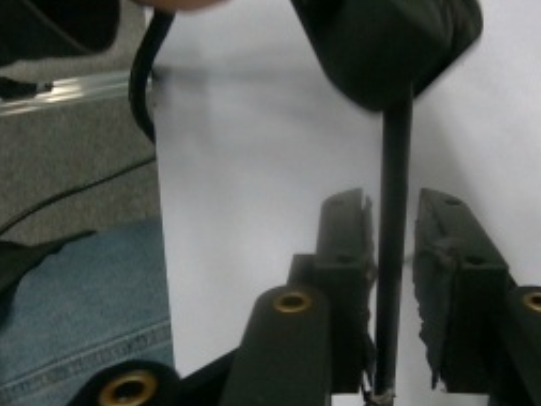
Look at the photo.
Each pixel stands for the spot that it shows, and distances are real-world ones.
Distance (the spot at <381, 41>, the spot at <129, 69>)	125 cm
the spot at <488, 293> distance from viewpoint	7 cm
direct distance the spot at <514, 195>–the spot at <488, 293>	16 cm
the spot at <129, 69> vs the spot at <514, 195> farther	the spot at <129, 69>
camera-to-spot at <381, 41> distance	8 cm
